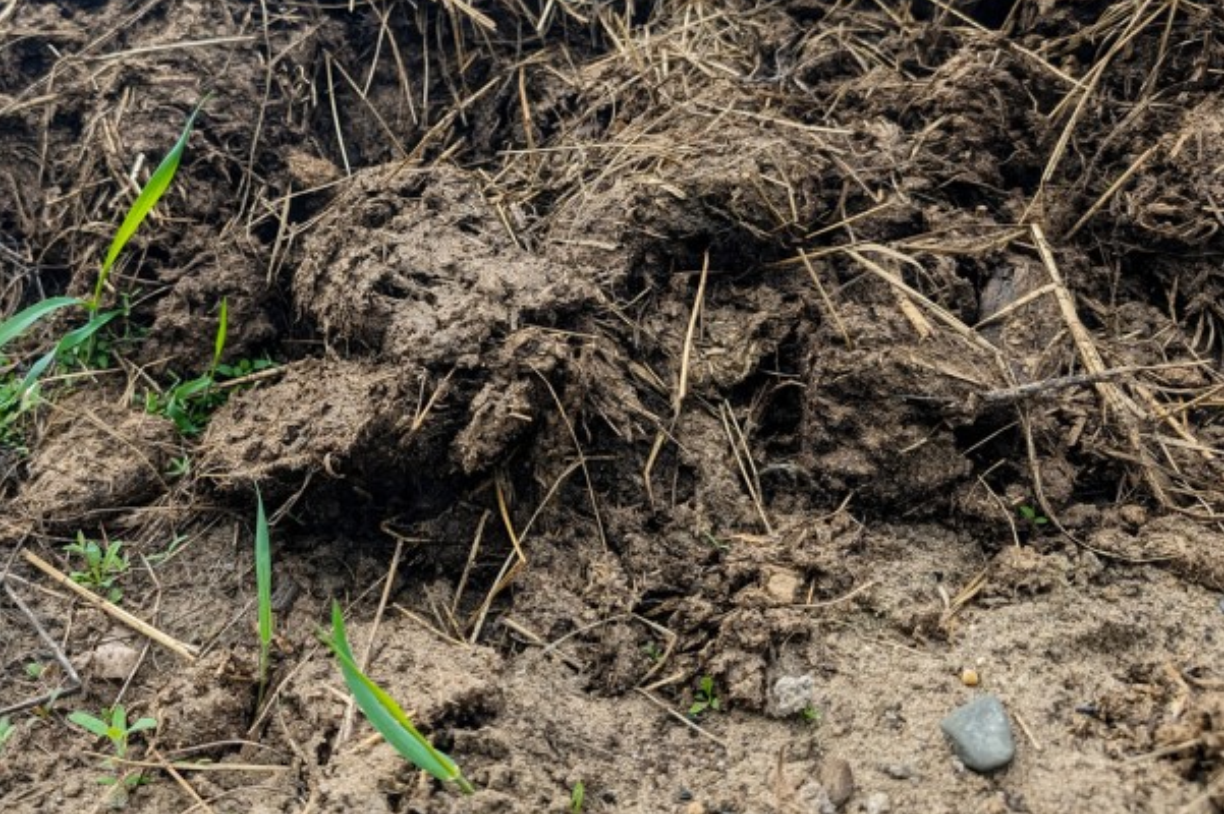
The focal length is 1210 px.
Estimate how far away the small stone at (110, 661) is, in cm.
56.1
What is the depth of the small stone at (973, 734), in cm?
47.3
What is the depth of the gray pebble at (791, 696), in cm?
51.2
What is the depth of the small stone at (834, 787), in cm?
47.5
